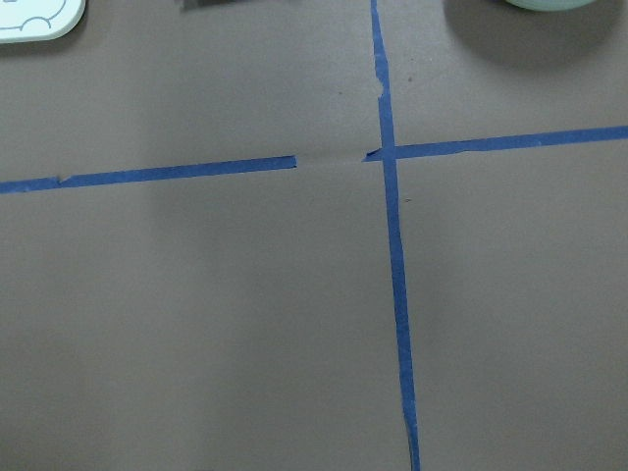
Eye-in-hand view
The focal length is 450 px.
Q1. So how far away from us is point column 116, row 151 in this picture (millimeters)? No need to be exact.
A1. about 368 mm

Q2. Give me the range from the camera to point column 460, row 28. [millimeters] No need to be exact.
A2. about 355 mm

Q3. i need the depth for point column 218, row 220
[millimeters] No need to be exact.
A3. about 355 mm

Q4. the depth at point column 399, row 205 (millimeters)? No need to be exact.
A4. about 344 mm

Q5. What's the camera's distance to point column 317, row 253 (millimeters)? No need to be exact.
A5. about 346 mm

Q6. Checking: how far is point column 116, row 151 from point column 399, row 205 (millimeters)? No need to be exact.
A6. about 231 mm

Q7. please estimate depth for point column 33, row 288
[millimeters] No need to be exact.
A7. about 362 mm

